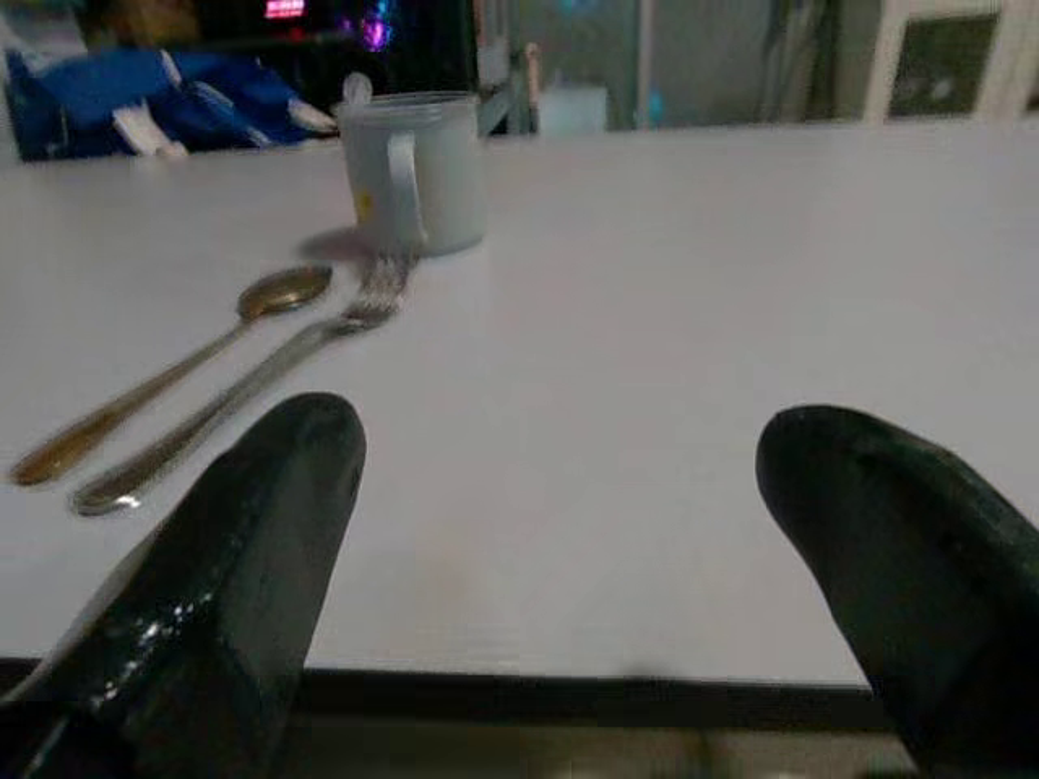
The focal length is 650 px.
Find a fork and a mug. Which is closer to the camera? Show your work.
Fork: pixel (117, 490), depth ≈ 19.4 cm
Mug: pixel (413, 145), depth ≈ 33.7 cm
Depths: 19.4 < 33.7
Closer: fork
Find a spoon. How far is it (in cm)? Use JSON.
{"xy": [286, 291], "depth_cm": 31.8}
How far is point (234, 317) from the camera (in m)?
0.309
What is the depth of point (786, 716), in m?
0.130
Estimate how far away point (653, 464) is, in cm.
19.2
